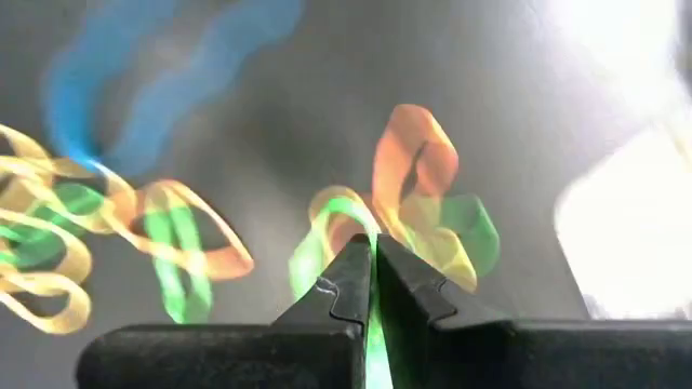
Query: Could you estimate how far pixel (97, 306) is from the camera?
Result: About 20.5 cm
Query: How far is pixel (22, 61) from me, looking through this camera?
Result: About 17.8 cm
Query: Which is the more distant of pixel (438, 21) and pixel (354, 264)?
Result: Pixel (438, 21)
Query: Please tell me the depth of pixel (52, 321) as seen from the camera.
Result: About 20.1 cm
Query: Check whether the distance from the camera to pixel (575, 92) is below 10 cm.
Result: No
